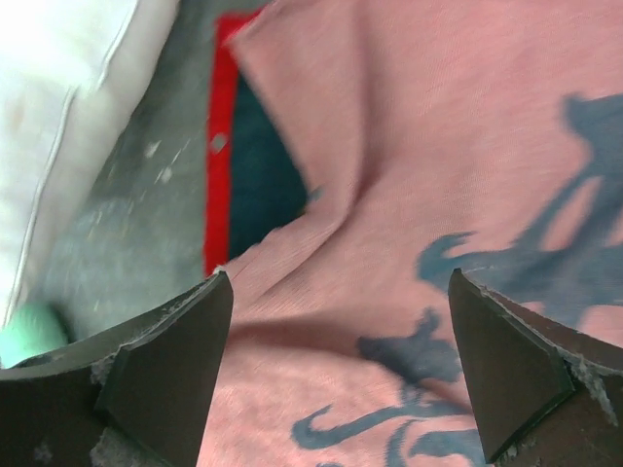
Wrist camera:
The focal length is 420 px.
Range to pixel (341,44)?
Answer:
~30.6 cm
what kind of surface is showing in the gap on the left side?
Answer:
a plain grey surface
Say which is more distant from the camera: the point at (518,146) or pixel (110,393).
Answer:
the point at (518,146)
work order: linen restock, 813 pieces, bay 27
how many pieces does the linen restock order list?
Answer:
it lists 813 pieces.
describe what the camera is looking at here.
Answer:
a pinkish cloth with blue-grey printed shapes covers most of the view, with a red-edged dark teal piece peeking out from under it. something white and puffy with seams sits at the upper left over a grey surface, with a bit of green below it. two dark gripper fingers reach in from the bottom corners.
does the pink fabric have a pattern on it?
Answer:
yes, blue-grey shapes
